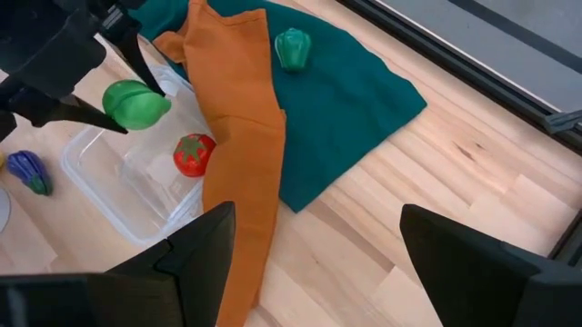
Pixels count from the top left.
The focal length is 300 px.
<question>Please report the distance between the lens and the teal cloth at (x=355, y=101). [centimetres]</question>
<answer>That's 39.5 centimetres.</answer>
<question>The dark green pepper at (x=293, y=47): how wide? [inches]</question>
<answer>2.0 inches wide.</answer>
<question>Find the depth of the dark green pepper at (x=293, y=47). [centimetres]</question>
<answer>Estimated at 38.7 centimetres.</answer>
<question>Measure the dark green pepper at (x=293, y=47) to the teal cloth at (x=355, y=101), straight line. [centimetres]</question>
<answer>My estimate is 10.8 centimetres.</answer>
